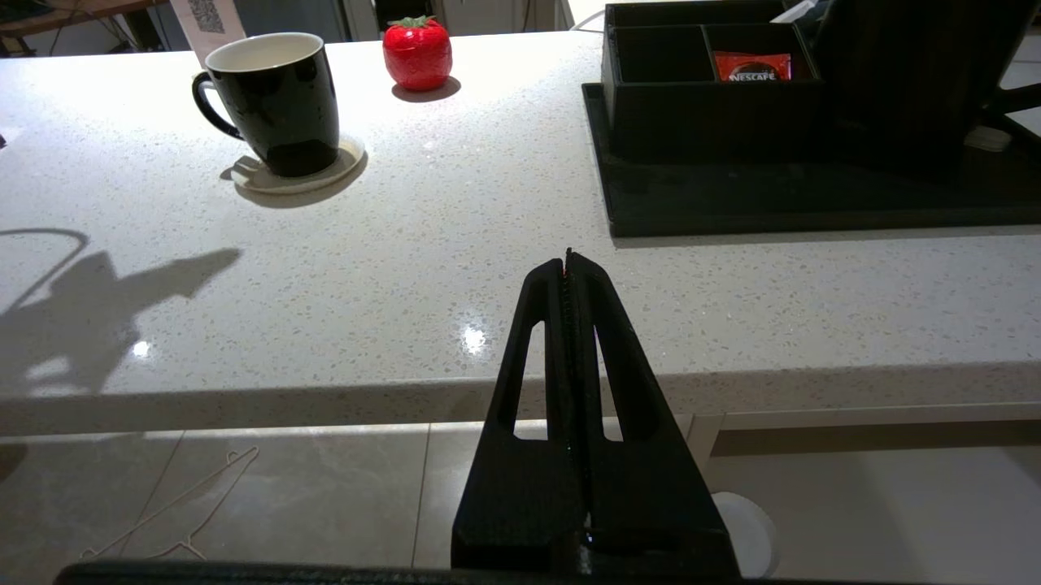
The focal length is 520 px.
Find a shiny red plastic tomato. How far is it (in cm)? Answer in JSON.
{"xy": [416, 52], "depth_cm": 53.7}
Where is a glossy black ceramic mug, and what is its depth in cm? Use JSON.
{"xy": [273, 102], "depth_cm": 39.5}
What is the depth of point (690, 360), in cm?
27.7
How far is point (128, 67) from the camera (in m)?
0.686
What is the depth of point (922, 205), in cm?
35.1
